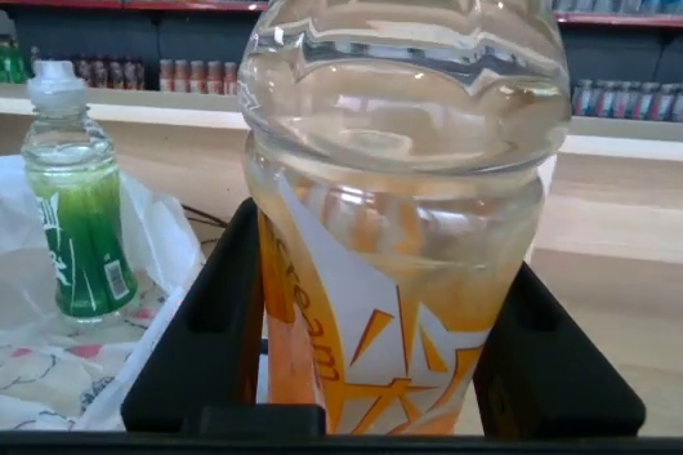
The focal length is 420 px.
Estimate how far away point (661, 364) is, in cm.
39.1
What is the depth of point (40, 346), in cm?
36.9
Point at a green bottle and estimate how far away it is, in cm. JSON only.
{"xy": [75, 197], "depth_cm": 34.8}
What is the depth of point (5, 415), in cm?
30.1
